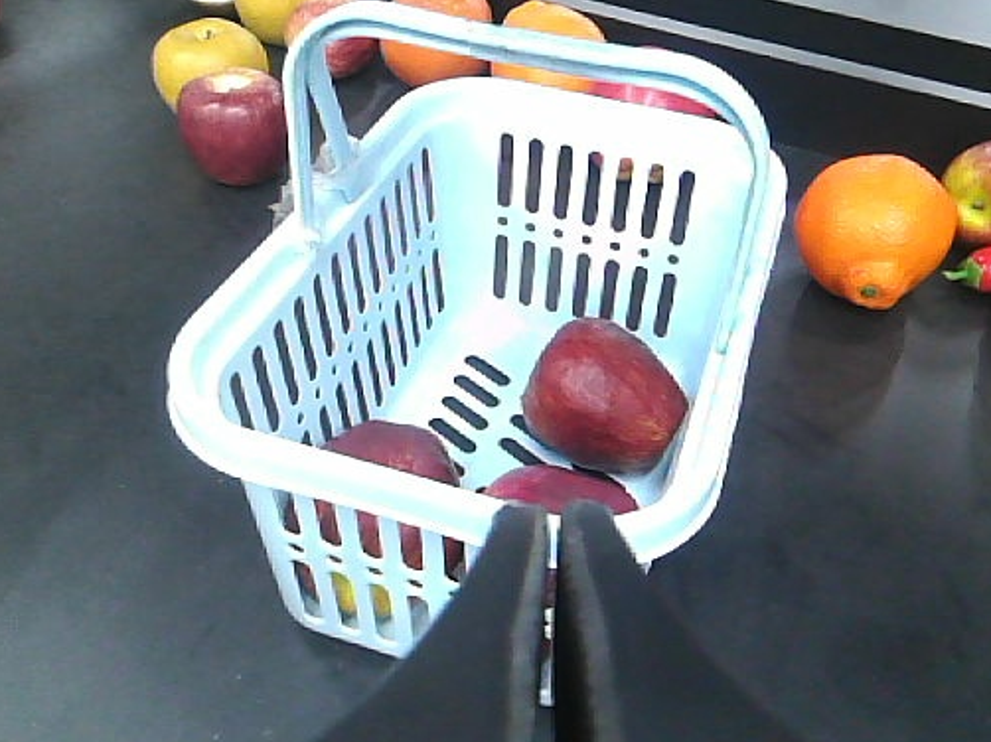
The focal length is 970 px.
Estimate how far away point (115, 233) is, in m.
0.645
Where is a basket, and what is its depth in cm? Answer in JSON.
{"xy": [488, 216], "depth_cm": 54.7}
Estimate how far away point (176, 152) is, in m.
0.723
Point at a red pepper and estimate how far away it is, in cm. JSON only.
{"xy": [984, 273], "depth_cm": 63.6}
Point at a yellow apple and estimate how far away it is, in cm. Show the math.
Pixel: (208, 46)
Opposite edges: (152, 77), (254, 36)
Size in the image = √((254 - 152)² + (77 - 36)²) = 110 px
True size ≈ 8.0 cm
Depth = focal length × true size / size in the image = 970 × 8.0 / 110 = 70.5 cm
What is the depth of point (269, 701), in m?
0.411
